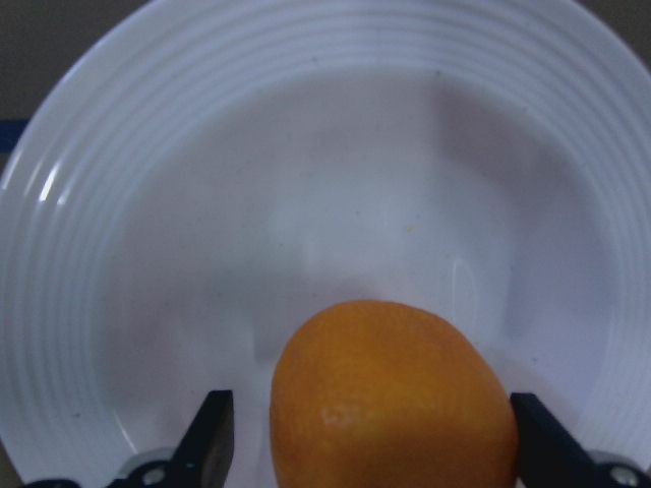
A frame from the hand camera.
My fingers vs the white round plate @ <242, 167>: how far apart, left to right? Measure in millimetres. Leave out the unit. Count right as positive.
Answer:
-37
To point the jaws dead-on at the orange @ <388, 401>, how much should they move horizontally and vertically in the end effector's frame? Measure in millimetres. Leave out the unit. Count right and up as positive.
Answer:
(1, 29)
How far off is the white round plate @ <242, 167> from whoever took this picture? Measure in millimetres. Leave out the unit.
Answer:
135
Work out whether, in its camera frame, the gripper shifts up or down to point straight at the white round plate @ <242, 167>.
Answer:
up
